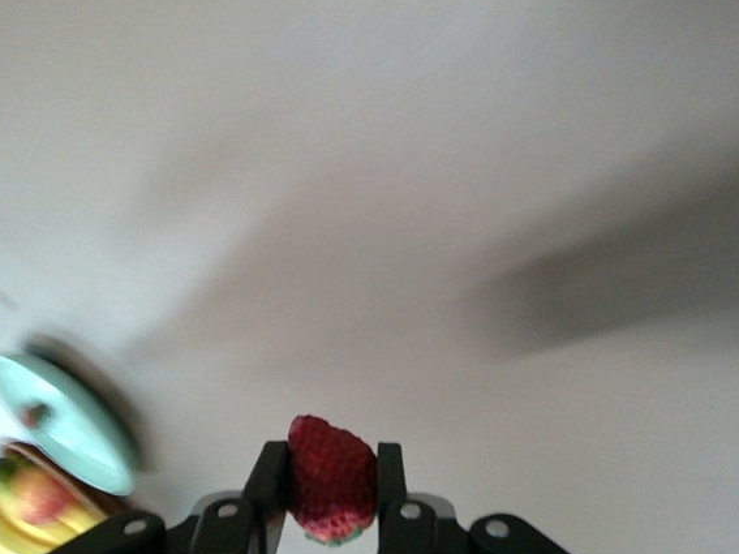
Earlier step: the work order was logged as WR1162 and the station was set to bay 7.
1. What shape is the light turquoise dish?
Round
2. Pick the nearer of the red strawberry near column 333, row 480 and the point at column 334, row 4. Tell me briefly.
The red strawberry near column 333, row 480, by the look of it.
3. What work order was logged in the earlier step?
WR1162
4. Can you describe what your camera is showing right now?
A black two-fingered gripper holds a red strawberry above a pale surface, with a light turquoise dish and a container of colourful fruit-like items at the lower left.
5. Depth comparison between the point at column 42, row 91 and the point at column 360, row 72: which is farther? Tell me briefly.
The point at column 42, row 91 lies farther out.
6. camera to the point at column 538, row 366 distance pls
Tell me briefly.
That's 0.230 m.
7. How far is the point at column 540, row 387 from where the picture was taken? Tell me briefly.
Its depth is about 0.235 m.
